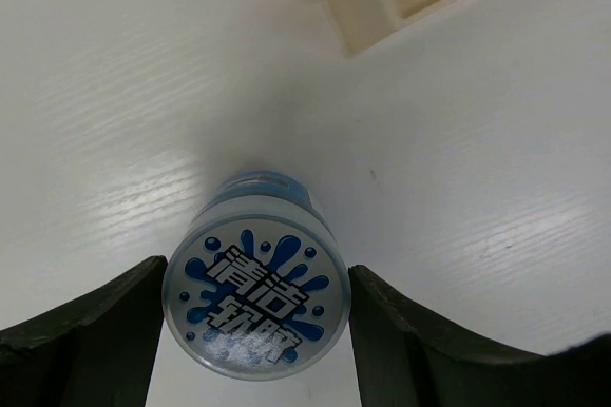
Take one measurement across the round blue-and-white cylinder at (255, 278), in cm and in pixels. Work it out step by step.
Real size: about 5.9 cm
Endpoints: (167, 323), (334, 240)
Size in the image = sqrt((334 - 167)^2 + (323 - 240)^2) = 186 px
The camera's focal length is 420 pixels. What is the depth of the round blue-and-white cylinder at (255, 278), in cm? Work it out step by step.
Depth = focal length * real size / size in the image = 420 * 5.9 / 186 = 13.3 cm
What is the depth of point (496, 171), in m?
0.219
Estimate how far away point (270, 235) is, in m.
0.121
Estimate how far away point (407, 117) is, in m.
0.211
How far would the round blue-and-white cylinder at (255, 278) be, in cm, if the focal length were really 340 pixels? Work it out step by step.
Depth = focal length * real size / size in the image = 340 * 5.9 / 186 = 10.8 cm
